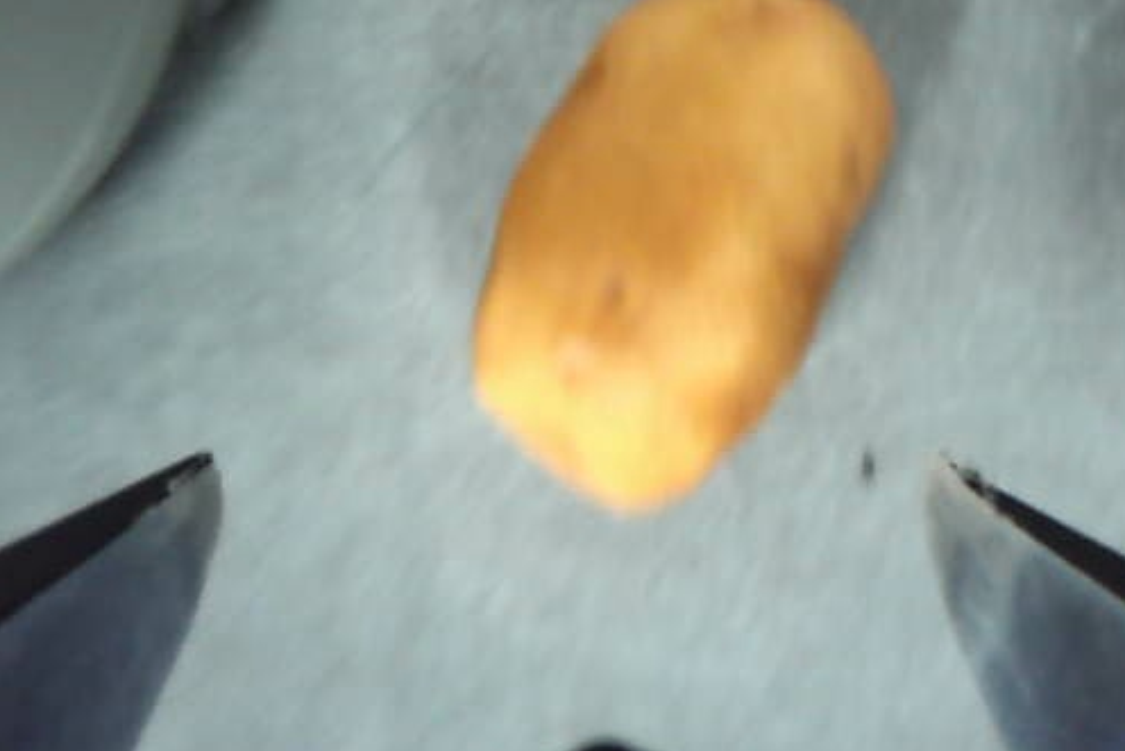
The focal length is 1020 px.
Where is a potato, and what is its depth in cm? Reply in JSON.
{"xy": [690, 196], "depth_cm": 16.0}
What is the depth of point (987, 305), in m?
0.199
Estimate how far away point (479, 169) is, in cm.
22.6
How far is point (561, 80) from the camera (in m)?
0.217
